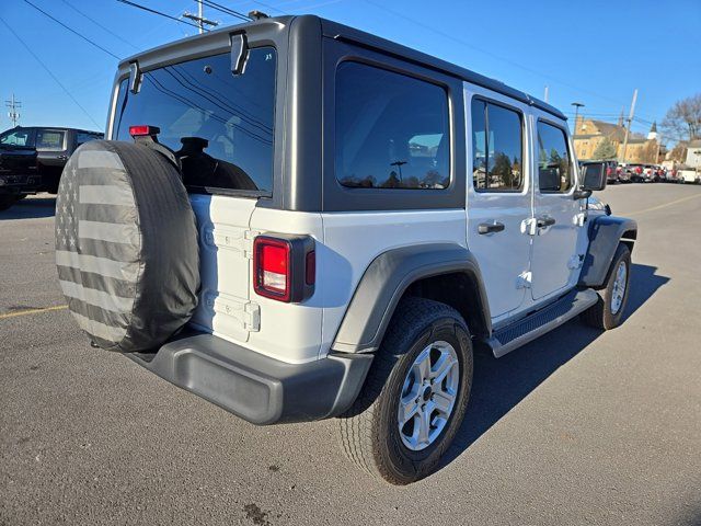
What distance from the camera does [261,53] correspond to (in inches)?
82.1

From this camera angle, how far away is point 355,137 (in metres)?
2.18

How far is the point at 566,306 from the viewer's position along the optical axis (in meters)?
4.06

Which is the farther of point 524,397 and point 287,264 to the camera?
point 524,397

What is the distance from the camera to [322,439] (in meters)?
2.80

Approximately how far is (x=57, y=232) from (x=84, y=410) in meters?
1.19

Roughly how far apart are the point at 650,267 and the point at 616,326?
3.93 metres

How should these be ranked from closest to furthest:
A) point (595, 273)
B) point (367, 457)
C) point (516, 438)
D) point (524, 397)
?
point (367, 457), point (516, 438), point (524, 397), point (595, 273)

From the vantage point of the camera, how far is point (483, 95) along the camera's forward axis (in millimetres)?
2939

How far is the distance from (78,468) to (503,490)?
7.01ft

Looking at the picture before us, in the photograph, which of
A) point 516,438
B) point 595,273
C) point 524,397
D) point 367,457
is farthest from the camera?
point 595,273

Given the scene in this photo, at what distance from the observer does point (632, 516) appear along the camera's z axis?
230cm

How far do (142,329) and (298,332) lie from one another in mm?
678

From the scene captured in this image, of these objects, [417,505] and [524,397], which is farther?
[524,397]

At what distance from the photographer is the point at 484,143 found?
3.00 meters

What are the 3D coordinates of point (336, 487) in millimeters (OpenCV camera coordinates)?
(-69, 1121, 2410)

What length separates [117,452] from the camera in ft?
8.39

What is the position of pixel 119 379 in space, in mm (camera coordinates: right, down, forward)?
(-1591, 805, 3322)

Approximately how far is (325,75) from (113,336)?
1.46 m

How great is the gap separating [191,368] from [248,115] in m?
1.15

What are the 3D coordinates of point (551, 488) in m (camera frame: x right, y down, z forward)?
(1.03, 1.15, 2.47)

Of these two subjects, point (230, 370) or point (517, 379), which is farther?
point (517, 379)

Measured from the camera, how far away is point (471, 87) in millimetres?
2834
